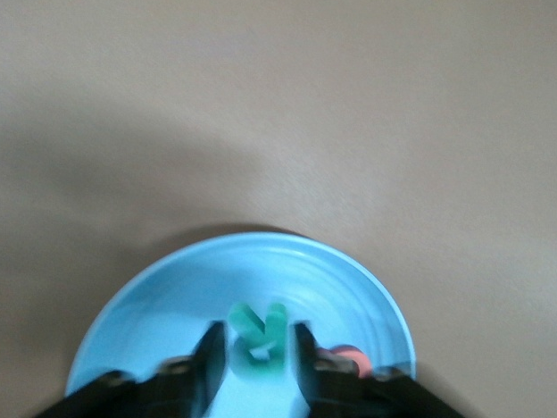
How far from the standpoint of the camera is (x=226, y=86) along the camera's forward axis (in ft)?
0.65

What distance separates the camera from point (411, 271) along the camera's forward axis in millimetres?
230

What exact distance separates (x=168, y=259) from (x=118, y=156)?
2.56 inches

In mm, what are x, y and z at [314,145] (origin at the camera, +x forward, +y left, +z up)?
(210, -22, 39)

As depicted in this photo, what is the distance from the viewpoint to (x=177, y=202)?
0.20 metres

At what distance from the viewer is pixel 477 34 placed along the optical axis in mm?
223

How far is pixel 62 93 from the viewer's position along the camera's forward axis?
0.599 ft

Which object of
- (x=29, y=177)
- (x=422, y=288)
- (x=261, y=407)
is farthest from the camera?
(x=422, y=288)

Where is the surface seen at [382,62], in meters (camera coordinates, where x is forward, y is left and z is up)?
(0.213, -0.065, 0.091)

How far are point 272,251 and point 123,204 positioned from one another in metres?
0.09

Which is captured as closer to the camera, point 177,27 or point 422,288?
point 177,27

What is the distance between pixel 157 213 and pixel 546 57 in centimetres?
27.8

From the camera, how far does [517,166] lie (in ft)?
0.78

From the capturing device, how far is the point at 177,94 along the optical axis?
193mm

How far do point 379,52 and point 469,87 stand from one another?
6.7cm

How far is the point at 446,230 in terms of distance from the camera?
0.761ft
